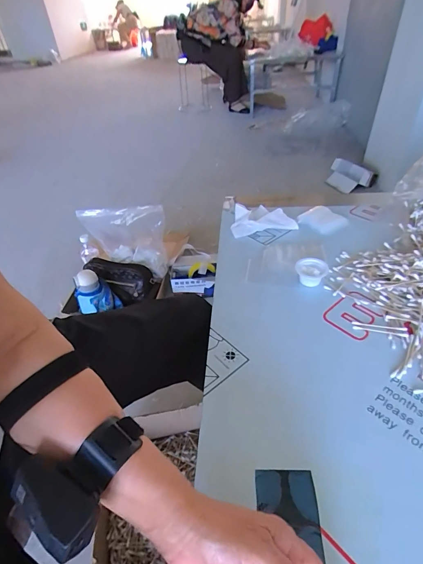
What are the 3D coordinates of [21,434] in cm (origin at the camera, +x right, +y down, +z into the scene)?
(-15.4, 12.5, 26.2)

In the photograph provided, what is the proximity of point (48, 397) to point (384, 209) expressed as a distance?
28.31 inches

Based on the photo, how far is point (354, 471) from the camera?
337 millimetres

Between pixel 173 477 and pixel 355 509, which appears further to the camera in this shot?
pixel 355 509

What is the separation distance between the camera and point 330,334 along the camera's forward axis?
0.47 m

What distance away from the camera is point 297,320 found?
19.75 inches

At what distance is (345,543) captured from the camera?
29.4cm

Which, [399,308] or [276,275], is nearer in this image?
[399,308]

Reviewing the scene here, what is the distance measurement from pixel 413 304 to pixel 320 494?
0.31 metres

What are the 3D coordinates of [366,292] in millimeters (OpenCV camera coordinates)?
(253, 17, 522)

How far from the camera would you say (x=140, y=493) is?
243 mm

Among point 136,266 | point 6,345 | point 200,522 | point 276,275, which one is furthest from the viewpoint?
point 136,266

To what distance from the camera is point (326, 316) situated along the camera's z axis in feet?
1.64

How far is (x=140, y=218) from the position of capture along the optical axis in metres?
1.08

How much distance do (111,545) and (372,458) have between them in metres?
0.53

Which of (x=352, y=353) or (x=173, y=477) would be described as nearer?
(x=173, y=477)

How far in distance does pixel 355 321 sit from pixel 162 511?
0.38 metres

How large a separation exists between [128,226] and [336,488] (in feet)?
3.22

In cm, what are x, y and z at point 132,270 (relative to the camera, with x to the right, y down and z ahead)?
(-26.7, -3.7, 109.2)

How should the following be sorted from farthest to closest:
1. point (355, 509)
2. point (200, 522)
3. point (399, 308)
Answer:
point (399, 308) > point (355, 509) > point (200, 522)

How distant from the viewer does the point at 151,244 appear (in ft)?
3.80

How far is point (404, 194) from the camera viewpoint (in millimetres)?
583

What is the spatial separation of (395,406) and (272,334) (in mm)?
178
